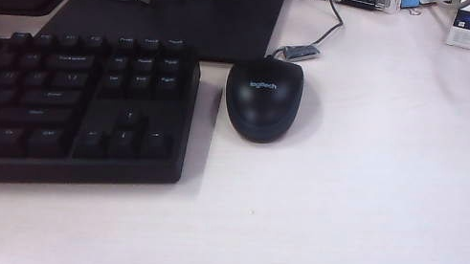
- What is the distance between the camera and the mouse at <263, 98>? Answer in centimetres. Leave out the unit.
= 32.1
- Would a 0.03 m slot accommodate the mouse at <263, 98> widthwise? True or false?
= False.
